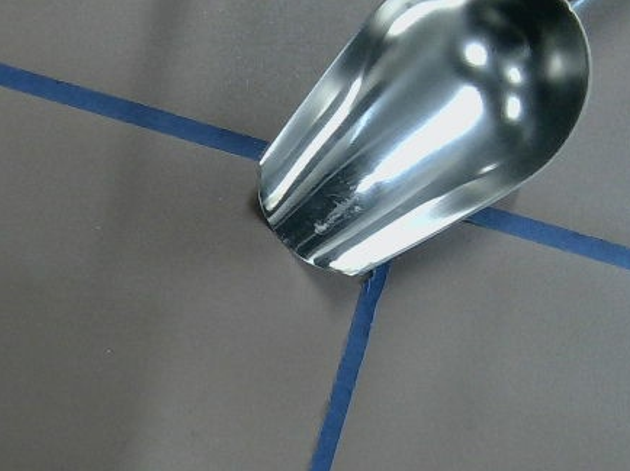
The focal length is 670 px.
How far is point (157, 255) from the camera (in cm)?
32.1
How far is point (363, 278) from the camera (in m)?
0.325
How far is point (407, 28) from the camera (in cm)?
29.4
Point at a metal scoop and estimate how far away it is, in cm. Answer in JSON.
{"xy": [455, 93], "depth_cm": 30.1}
